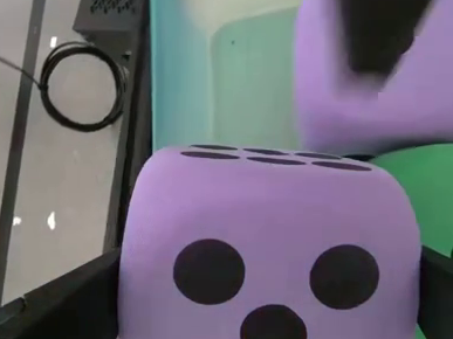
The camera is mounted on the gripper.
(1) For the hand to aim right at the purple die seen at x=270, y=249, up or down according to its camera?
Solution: up
